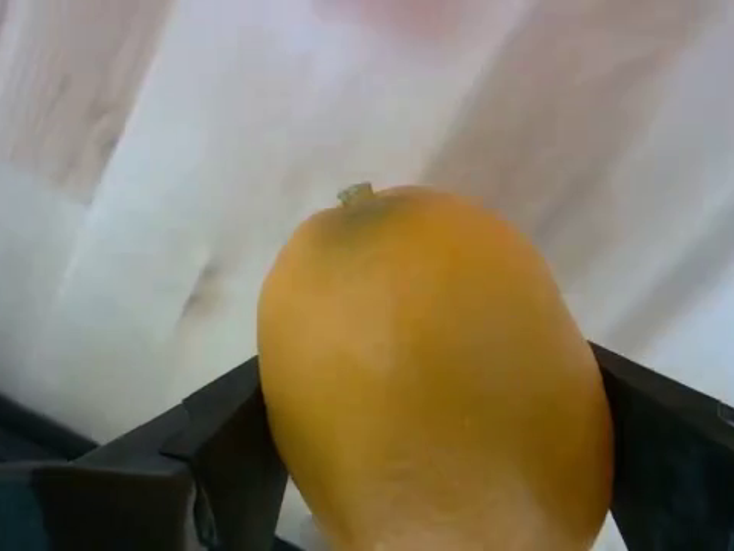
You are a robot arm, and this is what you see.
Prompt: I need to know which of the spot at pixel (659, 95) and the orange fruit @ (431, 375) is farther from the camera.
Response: spot at pixel (659, 95)

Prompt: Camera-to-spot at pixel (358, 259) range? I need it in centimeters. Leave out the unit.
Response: 7.2

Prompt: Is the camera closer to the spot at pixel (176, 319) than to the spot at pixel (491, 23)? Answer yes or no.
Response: No.

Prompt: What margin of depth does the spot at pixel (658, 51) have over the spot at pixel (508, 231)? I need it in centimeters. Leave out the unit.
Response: 6.3

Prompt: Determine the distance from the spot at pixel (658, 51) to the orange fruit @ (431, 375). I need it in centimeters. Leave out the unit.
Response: 13.6

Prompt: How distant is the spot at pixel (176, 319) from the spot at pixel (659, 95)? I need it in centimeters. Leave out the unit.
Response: 18.7

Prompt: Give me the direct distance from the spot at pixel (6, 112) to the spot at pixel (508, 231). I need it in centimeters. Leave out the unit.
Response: 17.8

